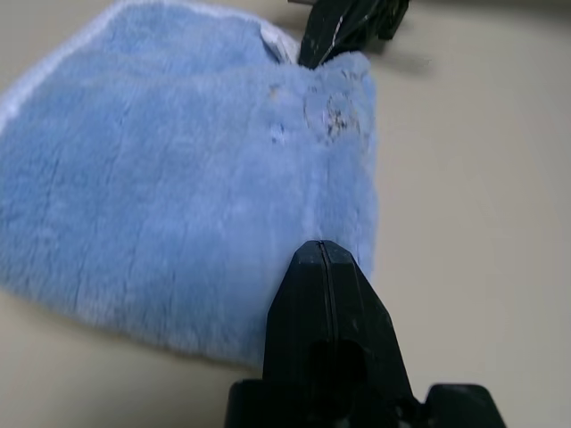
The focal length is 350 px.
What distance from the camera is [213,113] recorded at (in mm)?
150

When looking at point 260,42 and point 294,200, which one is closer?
point 294,200

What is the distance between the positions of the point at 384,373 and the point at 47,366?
118 millimetres

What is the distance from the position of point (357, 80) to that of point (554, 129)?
0.375 ft

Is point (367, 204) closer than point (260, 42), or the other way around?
point (367, 204)

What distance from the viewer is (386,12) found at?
22.0 centimetres

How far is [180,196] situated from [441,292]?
0.354 feet

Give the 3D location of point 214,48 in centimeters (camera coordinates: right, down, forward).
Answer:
(-3.7, -8.6, 18.0)

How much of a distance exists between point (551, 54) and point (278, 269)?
0.810 feet

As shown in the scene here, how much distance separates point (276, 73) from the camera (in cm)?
16.8

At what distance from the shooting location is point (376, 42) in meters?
0.24

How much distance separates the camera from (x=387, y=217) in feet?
0.53

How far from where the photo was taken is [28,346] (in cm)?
12.6

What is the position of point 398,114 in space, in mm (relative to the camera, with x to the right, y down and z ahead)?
(64, -58, 199)

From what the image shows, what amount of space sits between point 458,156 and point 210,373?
0.15 metres

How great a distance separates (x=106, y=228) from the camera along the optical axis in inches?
4.72

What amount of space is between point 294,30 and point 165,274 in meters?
0.20

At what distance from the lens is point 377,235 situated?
155mm

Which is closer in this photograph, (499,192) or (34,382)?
(34,382)

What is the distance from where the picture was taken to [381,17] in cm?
21.9

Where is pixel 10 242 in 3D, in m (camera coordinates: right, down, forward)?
(-0.092, 0.009, 0.116)
